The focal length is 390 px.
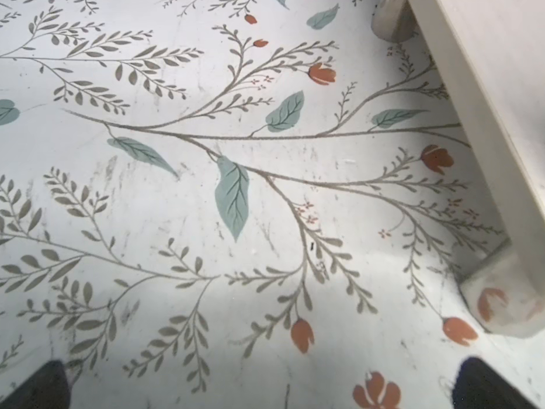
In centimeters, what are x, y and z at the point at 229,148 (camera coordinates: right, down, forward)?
(-2.1, -2.6, 18.6)

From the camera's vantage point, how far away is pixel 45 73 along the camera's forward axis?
20.6 centimetres

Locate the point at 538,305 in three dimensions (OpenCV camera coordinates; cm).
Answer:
(8.1, 2.8, 12.7)

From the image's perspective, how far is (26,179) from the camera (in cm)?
17.3

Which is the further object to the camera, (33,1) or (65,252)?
(33,1)

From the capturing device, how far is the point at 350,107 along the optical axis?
0.666 feet

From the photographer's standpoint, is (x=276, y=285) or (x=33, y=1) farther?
(x=33, y=1)

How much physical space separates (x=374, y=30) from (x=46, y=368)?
0.743ft

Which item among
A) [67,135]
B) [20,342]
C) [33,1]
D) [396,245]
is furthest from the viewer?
[33,1]

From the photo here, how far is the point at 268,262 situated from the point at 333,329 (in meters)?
0.033

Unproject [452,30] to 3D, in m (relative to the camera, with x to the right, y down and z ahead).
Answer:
(0.063, -0.057, 0.134)

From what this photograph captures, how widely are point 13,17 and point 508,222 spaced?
27.8 cm

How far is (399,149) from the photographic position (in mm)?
189

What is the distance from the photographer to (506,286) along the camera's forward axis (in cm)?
13.3

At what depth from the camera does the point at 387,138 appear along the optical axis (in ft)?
0.632

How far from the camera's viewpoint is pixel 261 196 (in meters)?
0.174

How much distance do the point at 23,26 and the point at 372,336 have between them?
24.9 cm

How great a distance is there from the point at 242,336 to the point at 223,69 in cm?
13.4

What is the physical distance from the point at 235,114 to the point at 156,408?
4.86 inches

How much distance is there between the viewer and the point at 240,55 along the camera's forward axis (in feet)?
0.721

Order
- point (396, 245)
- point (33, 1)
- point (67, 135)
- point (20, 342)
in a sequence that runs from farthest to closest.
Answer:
point (33, 1), point (67, 135), point (396, 245), point (20, 342)

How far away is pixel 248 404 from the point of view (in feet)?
0.447
